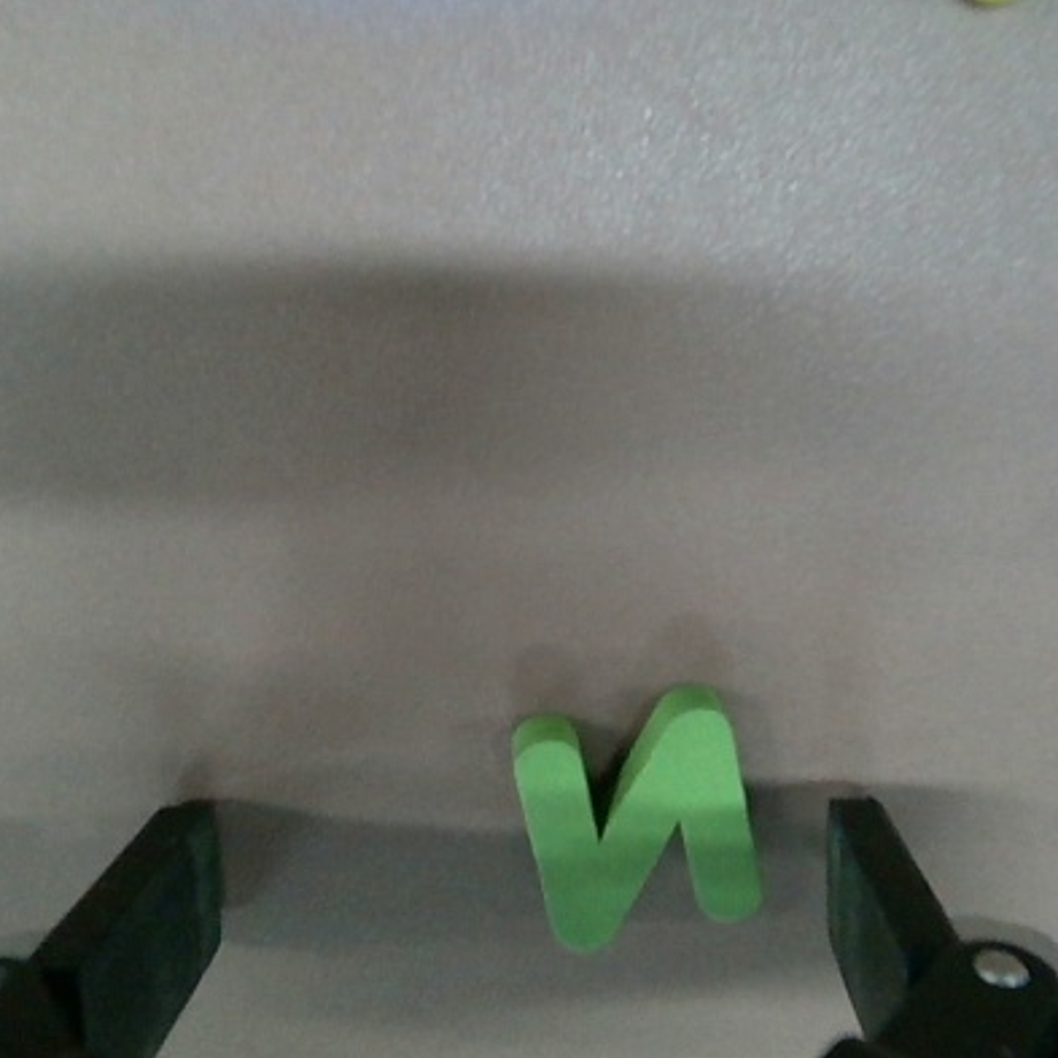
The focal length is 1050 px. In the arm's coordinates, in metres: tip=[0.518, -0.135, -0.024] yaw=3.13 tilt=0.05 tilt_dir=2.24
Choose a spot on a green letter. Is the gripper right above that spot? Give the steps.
Green letter: at (633, 817)
Spot straight below the gripper: (523, 822)
Gap right in the image ≈ 0.015 m
Gap up in the image ≈ 0.014 m
Image right, in the arm's axes = (cos(yaw), sin(yaw)) = (cos(3.13), sin(3.13)) = (-1.000, 0.012)
Image up, in the arm's axes = (-sin(yaw), cos(yaw)) = (-0.012, -1.000)
Move = gap right · image right + gap up · image up = 0.015 · (-1.000, 0.012) + 0.014 · (-0.012, -1.000) = (-0.015, -0.014) m
Target = tip + move = (0.518, -0.135) + (-0.015, -0.014) = (0.503, -0.149) m
Length of the move = √((-0.015)² + (-0.014)²) = 0.021 m
Lined up (within 0.02 m)? 0.021 ≥ 0.02, so no
